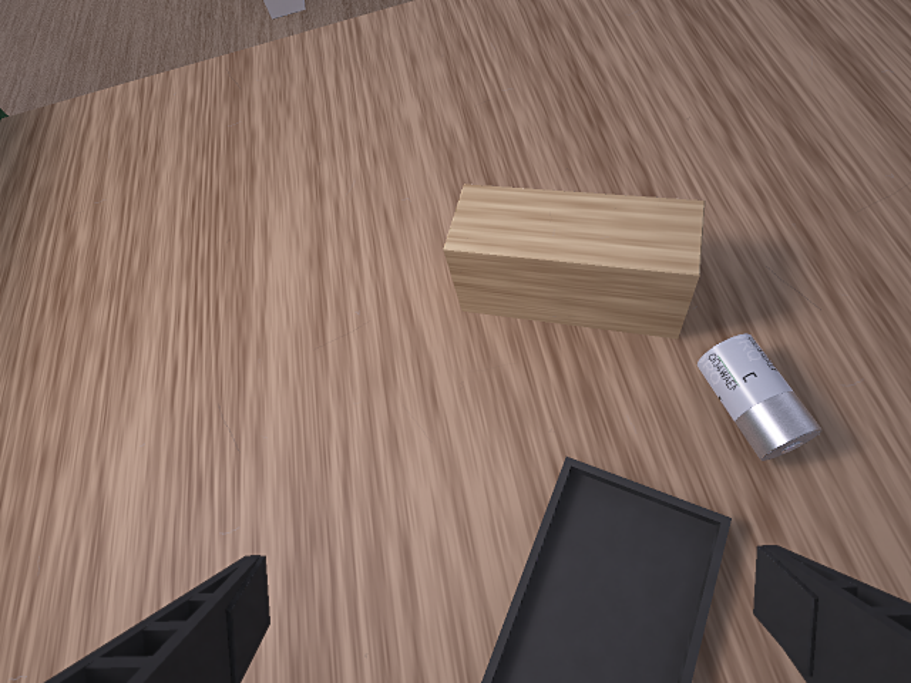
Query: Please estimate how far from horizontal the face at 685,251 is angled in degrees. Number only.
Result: 0
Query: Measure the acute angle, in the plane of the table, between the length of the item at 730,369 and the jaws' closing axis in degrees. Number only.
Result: 71
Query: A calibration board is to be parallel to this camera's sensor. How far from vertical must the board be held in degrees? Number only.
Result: 60
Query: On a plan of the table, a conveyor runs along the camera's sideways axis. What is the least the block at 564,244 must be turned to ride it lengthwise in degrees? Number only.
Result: 14
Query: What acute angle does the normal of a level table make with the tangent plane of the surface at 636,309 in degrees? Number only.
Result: 0
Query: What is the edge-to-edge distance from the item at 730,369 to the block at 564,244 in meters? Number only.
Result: 0.024
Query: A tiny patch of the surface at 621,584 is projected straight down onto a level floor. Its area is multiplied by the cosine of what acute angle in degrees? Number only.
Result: 0
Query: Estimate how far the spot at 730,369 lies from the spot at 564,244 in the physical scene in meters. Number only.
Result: 0.111
